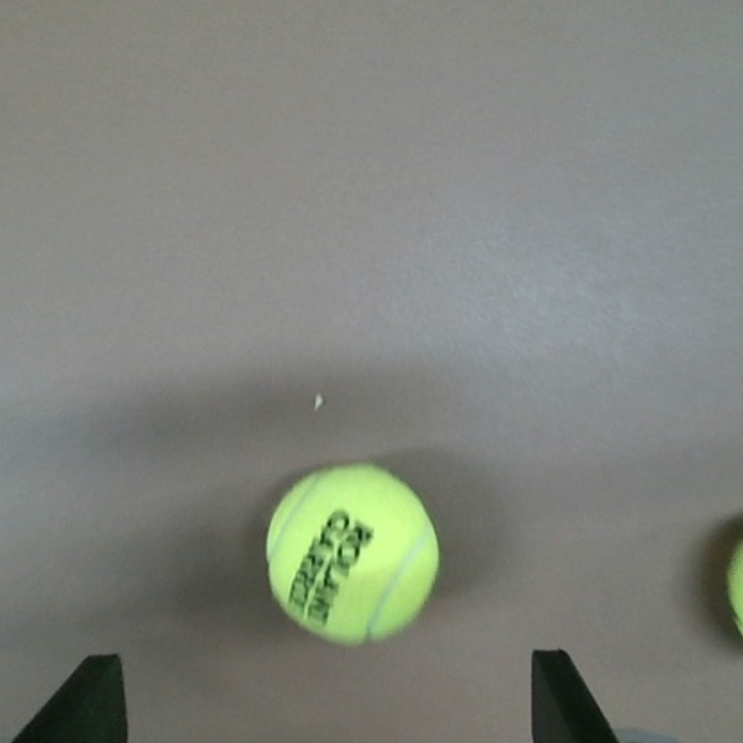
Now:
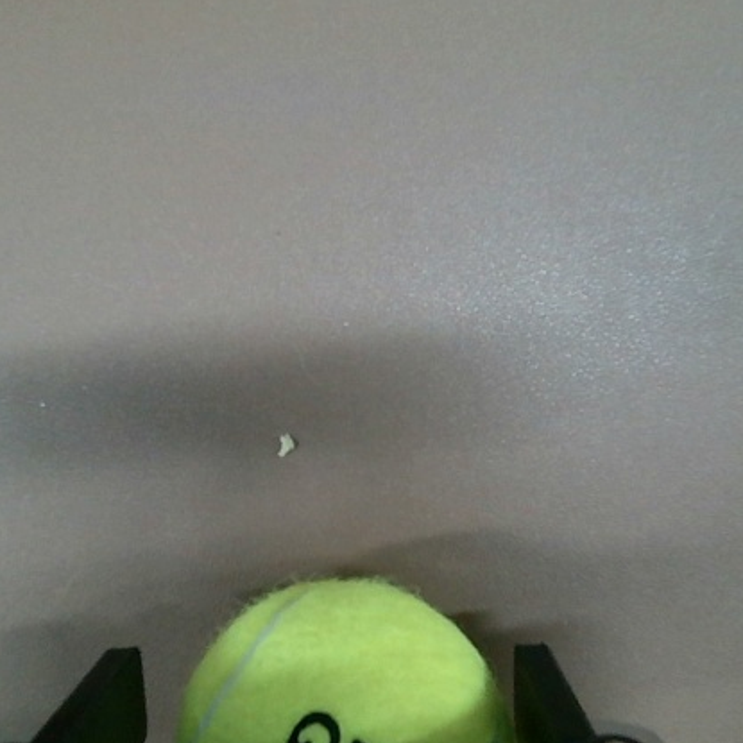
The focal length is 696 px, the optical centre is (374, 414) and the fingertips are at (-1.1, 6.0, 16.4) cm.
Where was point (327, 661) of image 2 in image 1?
[345, 498]
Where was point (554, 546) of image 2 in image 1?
[475, 459]
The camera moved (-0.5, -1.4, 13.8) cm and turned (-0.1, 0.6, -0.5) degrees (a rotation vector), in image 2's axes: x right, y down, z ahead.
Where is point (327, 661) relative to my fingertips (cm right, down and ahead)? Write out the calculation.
Match in image 1: (345, 498)
Lens distortion: small
With the camera's turn undone = (345, 498) rotated by (0.1, -0.6, 0.5) degrees = (337, 497)
Parallax in y = 497 - 661 = -164 px
Pixels from centre = 497 - 414 = 83 px
Depth = (focal length * move down - pixels from centre * move ahead) / parallax = (696 * (-1.4) - 83 * 13.8) / (-164) = (-974.4 - 1145.4) / (-164) = -2119.8 / (-164) = 12.9 cm
Right of the camera = (x - centre x) * depth / focal length = (327 - 374) * 12.9 / 696 = -0.9 cm
Down from the camera = (y - centre y) * depth / focal length = (661 - 414) * 12.9 / 696 = 4.6 cm
Offset = (right, down, depth) - fingertips = (-0.9, 4.6, 12.9) - (-1.1, 6.0, 16.4) = (0.2, -1.4, -3.5) cm
If I closed now, would that point be between the fingertips? maybe
